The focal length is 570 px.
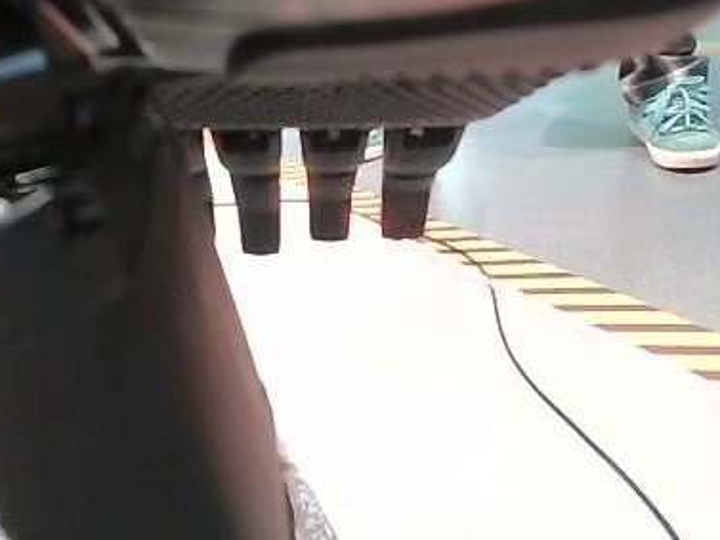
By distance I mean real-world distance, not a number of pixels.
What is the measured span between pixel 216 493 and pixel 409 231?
0.361ft

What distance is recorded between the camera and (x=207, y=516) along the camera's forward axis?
0.203ft

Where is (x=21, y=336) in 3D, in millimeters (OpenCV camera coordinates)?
(-30, 6, 48)

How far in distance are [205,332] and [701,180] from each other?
3.582ft

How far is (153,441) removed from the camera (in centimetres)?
5.6

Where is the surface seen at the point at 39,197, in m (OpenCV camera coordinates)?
(-0.027, -0.006, 0.046)

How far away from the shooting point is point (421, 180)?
0.138 m

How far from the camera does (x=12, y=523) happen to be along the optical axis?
52 millimetres

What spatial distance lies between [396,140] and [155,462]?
8.3 centimetres

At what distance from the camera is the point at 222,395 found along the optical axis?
6.3 cm

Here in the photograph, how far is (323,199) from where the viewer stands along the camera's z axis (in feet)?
0.468

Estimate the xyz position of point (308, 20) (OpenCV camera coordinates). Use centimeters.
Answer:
(-0.4, -2.1, 4.9)

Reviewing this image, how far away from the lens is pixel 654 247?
0.850 meters

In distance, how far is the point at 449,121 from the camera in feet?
0.257

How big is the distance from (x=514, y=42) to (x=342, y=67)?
15 mm

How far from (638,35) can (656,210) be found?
3.177ft

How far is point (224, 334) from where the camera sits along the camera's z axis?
64 millimetres

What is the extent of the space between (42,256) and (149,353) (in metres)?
0.014
